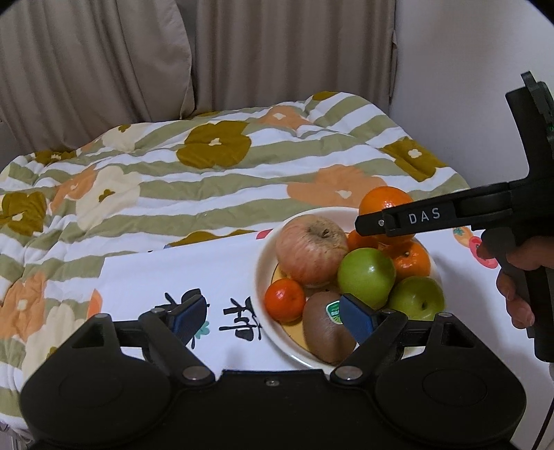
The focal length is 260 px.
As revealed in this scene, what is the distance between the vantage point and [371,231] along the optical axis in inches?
7.12

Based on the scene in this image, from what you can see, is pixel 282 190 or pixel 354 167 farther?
pixel 354 167

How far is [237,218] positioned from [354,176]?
0.343 metres

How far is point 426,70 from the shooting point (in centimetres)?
82.6

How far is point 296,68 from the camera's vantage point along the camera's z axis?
3.410ft

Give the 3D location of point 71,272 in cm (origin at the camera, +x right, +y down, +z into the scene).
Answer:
(-51.8, 8.4, 51.5)

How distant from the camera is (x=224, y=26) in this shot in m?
0.815

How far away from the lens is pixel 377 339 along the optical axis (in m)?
0.079

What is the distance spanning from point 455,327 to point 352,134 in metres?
0.967

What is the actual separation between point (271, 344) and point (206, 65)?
110.9 centimetres

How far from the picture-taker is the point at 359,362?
66 millimetres

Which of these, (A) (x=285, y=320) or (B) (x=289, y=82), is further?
(B) (x=289, y=82)

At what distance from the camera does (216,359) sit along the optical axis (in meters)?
0.217

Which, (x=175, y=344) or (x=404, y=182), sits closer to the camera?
(x=175, y=344)

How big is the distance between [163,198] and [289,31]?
94.4 centimetres

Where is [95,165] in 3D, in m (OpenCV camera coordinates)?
(-0.662, -0.279, 0.775)

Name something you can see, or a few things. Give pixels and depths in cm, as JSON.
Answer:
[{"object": "wall", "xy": [467, 86], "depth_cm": 64.6}, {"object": "white cloth", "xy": [180, 273], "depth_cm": 28.5}, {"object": "white bowl", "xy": [265, 254], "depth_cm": 26.1}, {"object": "large reddish apple", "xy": [310, 253], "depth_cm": 21.8}, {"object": "striped floral duvet", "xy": [208, 173], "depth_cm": 73.7}, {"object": "kiwi", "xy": [323, 329], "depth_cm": 19.4}]

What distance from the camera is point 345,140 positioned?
2.497ft
